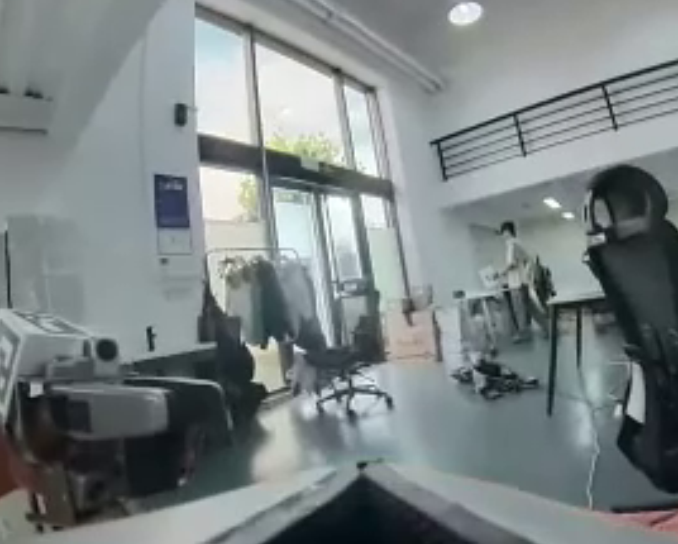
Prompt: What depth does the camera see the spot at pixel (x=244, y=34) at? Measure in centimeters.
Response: 430.6 cm

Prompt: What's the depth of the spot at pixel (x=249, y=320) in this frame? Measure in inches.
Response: 125.9 in

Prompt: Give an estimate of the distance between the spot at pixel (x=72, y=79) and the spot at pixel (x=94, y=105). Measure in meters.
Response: 0.277 m

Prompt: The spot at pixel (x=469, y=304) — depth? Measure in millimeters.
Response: 5016 mm

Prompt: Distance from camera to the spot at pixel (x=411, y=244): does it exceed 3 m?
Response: Yep

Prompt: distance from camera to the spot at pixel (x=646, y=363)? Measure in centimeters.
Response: 80.8 cm

